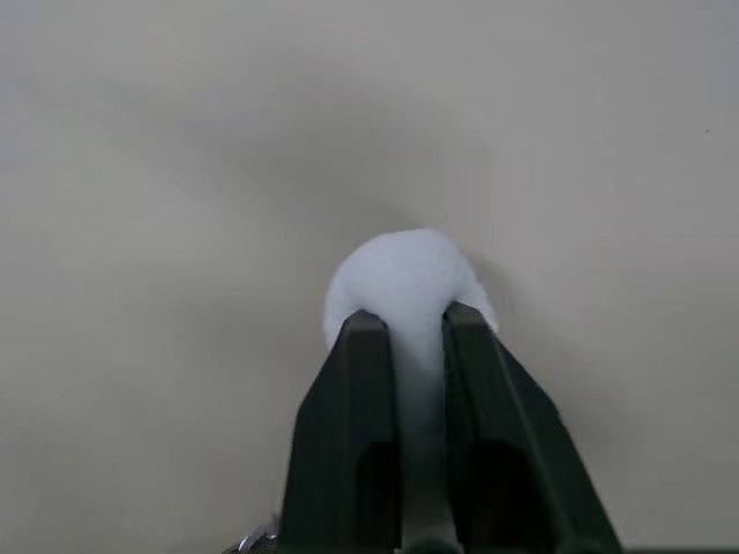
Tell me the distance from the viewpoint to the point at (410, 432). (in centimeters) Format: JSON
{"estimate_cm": 7.6}
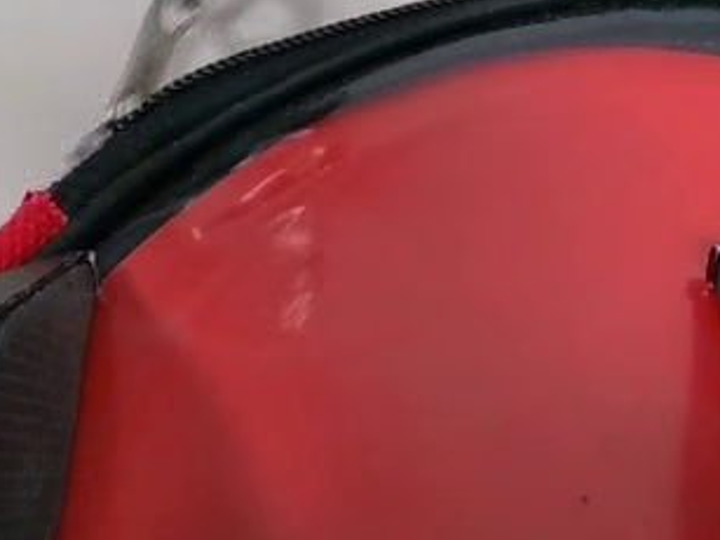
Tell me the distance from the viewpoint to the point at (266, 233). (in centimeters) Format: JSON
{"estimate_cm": 10.3}
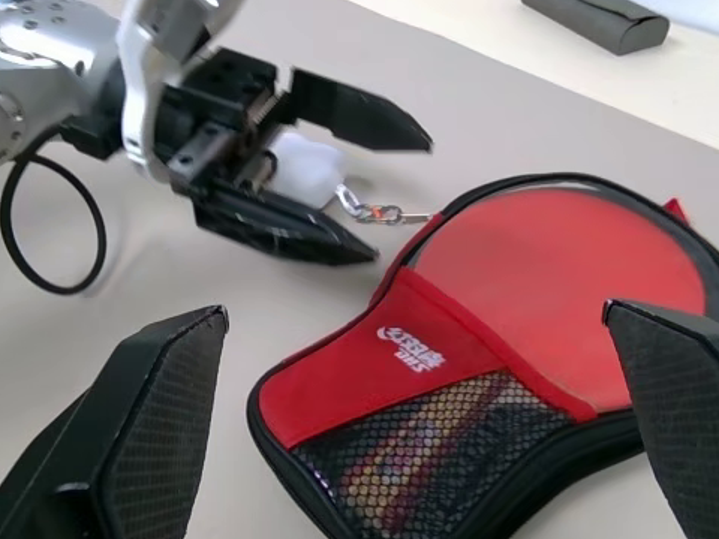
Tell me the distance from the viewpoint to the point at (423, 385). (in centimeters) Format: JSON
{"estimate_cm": 26.8}
